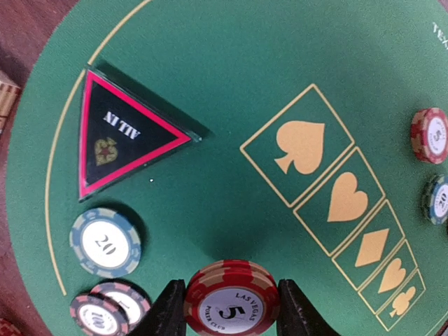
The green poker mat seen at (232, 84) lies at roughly 11.4 cm from the camera.
